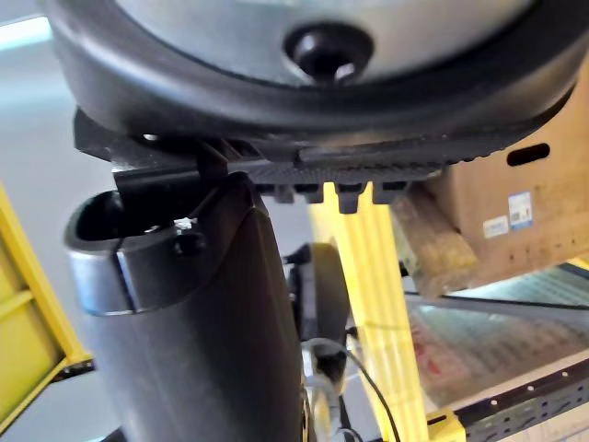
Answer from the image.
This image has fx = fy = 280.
(1) Camera distance of pixel [383, 284], in inches? Answer in JSON.
Solution: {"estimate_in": 10.0}
(2) Give me the depth of pixel [475, 39]. [inches] Answer in JSON.
Solution: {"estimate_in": 1.7}
(3) How far does pixel [383, 284] sit from pixel [218, 71], in inches? Answer in JSON.
Solution: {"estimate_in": 9.4}
(4) What is the range offset of pixel [298, 354] behind pixel [218, 71], in inches? Answer in JSON.
Solution: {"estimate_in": 1.8}
(5) Which of these is closer to the viewer: pixel [210, 354] or pixel [412, 415]? Answer in JSON.
Solution: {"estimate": "pixel [210, 354]"}
(6) Please compute the straight-line distance between pixel [248, 284] and pixel [412, 415]. [inches] Answer in JSON.
Solution: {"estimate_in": 15.2}
(7) Give me the range from the camera to pixel [248, 284]. [inches] Answer in JSON.
Solution: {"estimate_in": 2.5}
